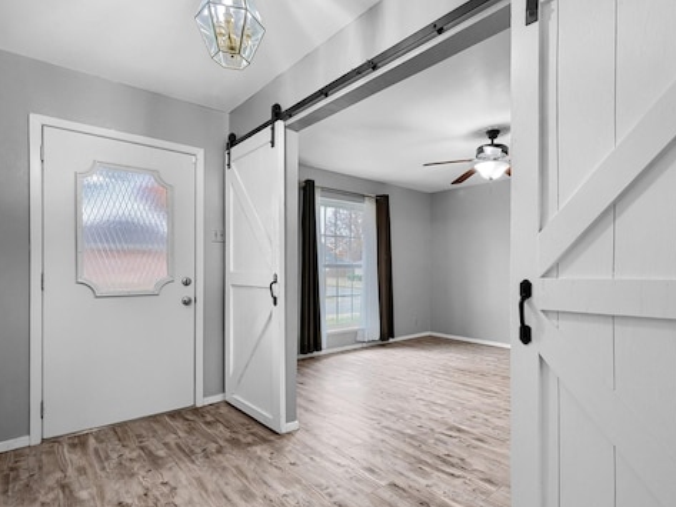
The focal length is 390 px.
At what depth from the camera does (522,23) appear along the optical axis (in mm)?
1308

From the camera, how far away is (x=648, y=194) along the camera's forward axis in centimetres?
99

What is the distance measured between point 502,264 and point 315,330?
114 inches

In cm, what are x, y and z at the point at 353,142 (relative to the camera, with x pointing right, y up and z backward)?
(19, 118, -427)

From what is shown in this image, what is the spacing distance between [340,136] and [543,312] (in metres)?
3.28

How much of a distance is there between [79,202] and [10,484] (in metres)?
1.71

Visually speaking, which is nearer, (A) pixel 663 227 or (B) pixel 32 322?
(A) pixel 663 227

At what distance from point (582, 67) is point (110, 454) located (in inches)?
122

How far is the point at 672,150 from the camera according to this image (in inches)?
37.4

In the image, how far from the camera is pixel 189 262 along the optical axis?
3.33 meters

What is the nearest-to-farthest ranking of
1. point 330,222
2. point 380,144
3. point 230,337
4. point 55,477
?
point 55,477
point 230,337
point 380,144
point 330,222

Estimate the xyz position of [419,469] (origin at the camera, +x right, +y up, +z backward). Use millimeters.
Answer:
(471, -1232, -2152)

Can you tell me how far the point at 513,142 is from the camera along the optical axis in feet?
4.33

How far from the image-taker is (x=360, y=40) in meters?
2.19

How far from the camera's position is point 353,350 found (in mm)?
5530

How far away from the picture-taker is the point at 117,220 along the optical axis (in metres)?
3.07

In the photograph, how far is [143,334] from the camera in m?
3.13

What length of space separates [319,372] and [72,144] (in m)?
2.99

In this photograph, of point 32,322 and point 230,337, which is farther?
point 230,337

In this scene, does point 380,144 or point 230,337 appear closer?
point 230,337

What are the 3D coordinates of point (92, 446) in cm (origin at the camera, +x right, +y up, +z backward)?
(-154, -123, -265)

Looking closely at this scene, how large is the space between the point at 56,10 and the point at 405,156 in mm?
3272

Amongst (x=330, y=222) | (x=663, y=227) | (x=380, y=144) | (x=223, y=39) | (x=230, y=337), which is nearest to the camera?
(x=663, y=227)
